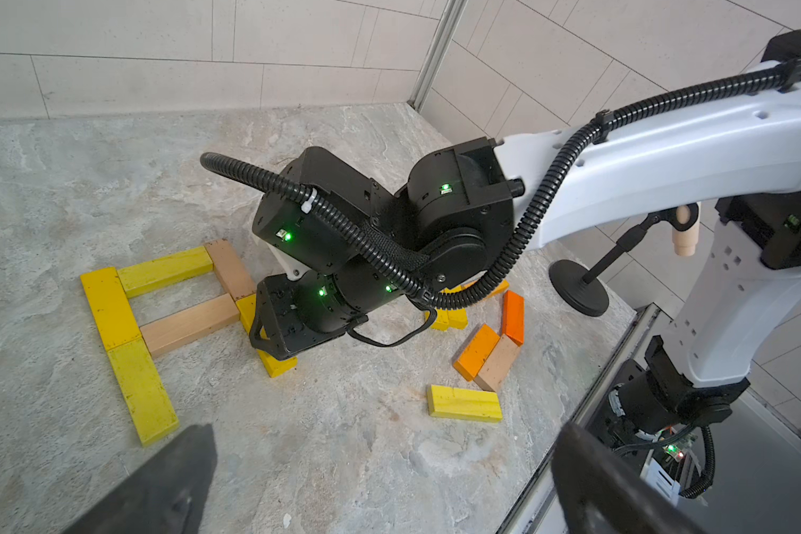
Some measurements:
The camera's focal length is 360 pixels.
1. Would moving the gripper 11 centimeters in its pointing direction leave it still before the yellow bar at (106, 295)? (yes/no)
Yes
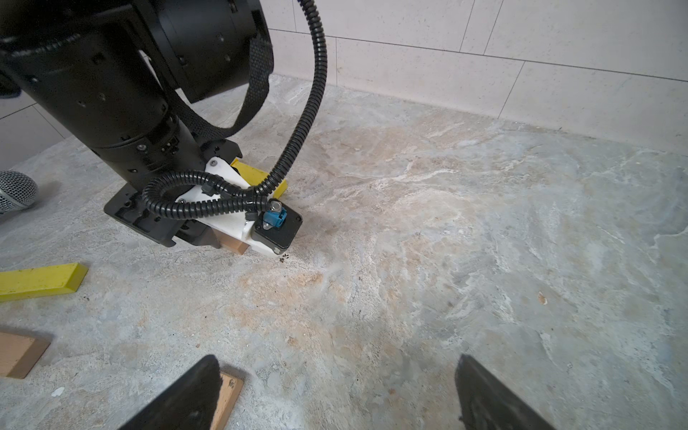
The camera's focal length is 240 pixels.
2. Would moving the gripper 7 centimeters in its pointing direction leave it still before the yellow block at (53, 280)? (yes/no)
Yes
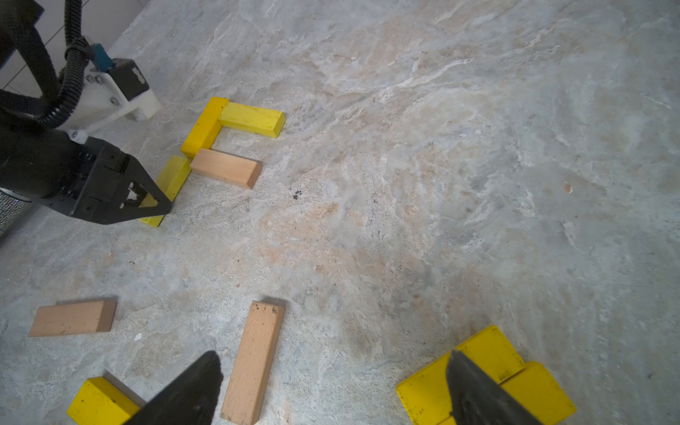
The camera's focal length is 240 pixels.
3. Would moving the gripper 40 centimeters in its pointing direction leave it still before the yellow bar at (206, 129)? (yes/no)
No
